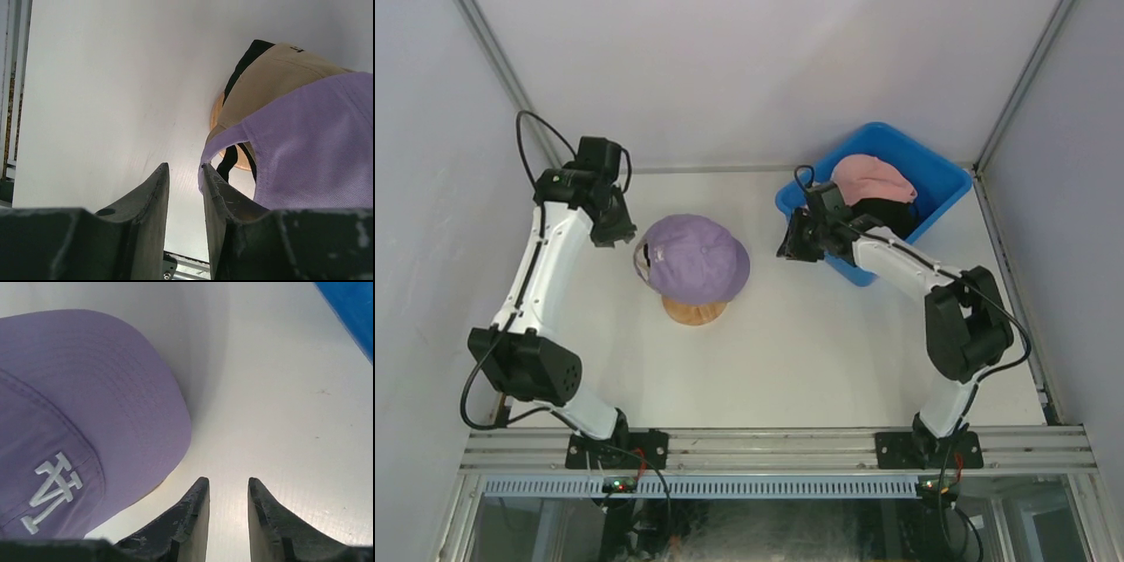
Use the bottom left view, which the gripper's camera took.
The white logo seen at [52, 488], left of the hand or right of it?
Left, that's it.
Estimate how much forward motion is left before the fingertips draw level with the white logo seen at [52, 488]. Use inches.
The white logo seen at [52, 488]: 0.4 in.
